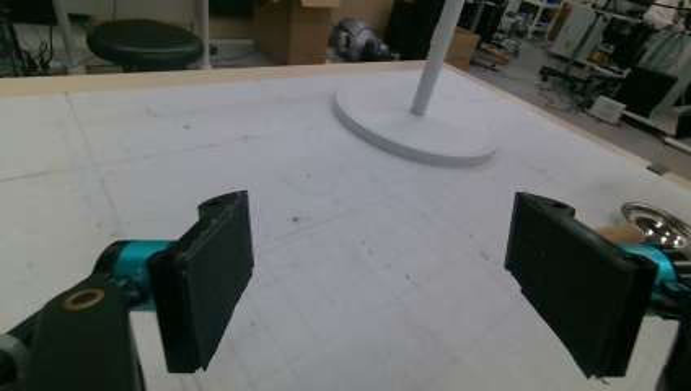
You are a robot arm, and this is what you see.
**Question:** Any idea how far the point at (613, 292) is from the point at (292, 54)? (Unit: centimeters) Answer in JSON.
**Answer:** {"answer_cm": 232}

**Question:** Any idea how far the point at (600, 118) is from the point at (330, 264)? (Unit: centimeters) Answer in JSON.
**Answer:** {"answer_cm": 340}

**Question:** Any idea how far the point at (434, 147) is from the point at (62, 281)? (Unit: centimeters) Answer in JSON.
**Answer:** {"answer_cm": 32}

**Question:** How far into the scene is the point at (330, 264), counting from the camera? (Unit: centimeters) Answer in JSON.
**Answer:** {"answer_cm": 23}

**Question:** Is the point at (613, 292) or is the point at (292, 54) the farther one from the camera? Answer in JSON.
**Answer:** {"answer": "point at (292, 54)"}

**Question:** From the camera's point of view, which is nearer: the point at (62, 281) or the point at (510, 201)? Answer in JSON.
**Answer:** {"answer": "point at (62, 281)"}

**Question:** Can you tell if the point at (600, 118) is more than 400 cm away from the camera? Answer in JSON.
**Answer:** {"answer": false}

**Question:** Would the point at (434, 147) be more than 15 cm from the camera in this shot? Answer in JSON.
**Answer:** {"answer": true}

